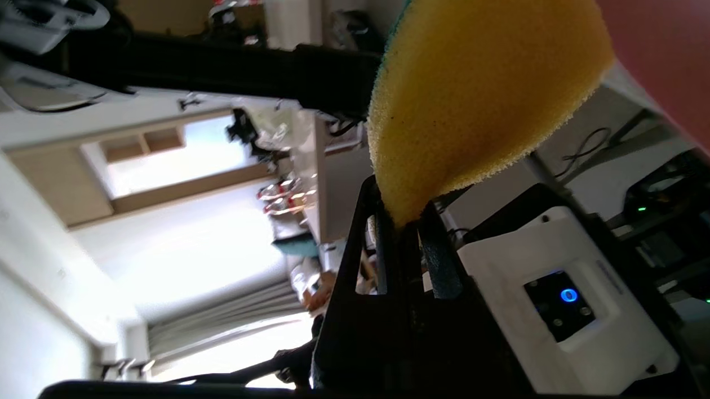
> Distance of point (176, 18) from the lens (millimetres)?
Around 2930 mm
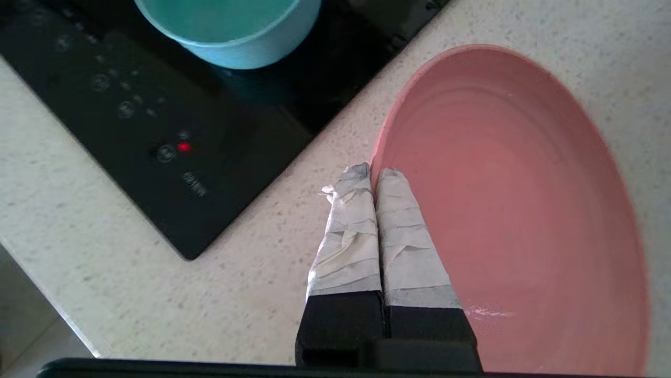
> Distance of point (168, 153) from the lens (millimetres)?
Around 254 mm
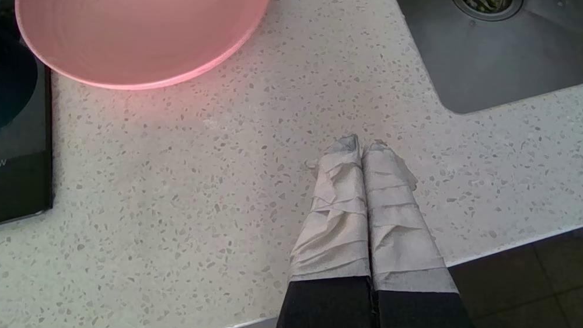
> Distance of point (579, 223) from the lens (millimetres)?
Around 241 mm
